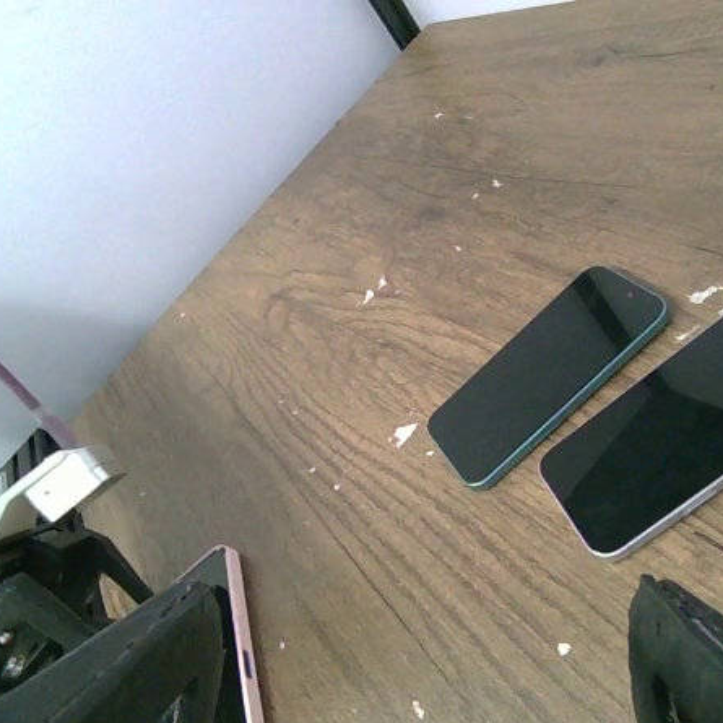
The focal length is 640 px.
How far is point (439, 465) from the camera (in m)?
0.38
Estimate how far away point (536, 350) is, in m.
0.38
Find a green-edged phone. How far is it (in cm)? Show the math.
Position in the image: (549, 374)
Endpoints: (450, 460), (641, 283)
Size in the image = √((641 - 450)² + (460 - 283)²) = 260 px
Actual size ≈ 14.7 cm
Depth = focal length · actual size / size in the image = 640 · 14.7 / 260 = 36.2 cm
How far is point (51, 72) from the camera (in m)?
0.70
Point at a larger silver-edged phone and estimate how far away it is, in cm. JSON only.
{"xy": [712, 419], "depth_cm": 28.8}
